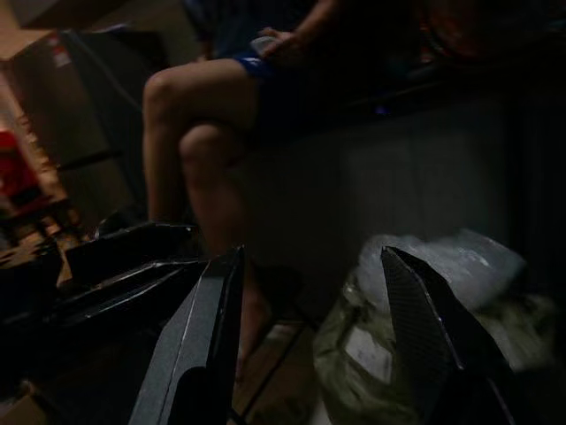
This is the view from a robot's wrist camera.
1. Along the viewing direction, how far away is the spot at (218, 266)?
9.4 cm or so.
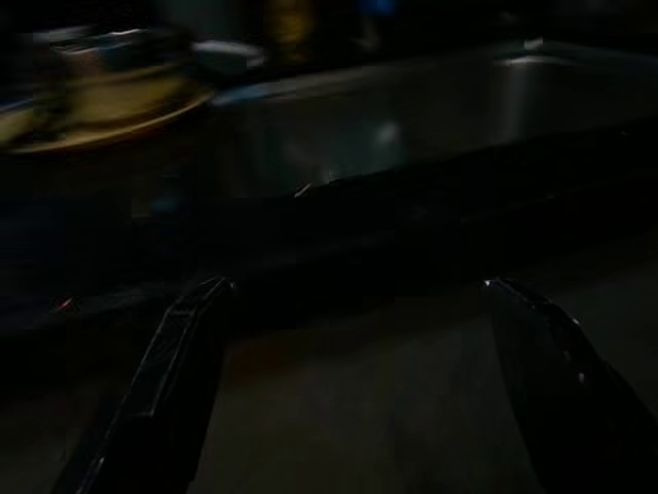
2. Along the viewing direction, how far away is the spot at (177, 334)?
7.7 cm or so.
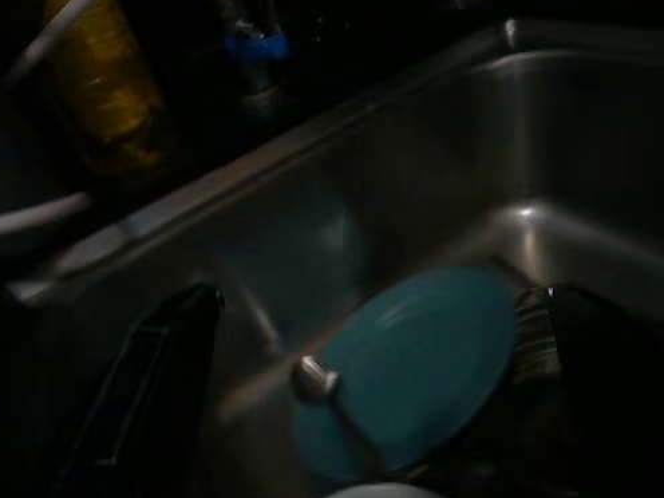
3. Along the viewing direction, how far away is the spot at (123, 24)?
42.4 cm or so.
